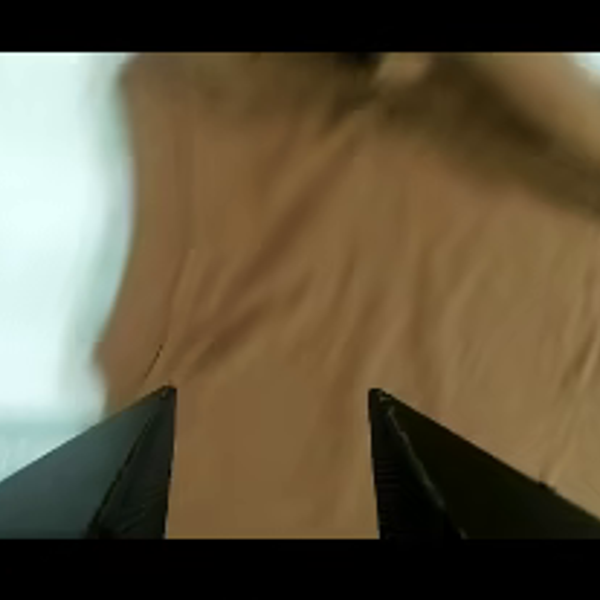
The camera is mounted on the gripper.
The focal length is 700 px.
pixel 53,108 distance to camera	25 cm
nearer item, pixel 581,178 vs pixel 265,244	Pixel 265,244
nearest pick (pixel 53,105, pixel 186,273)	Pixel 53,105
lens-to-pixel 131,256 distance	28 cm
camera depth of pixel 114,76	26 cm
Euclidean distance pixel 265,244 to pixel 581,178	22 cm
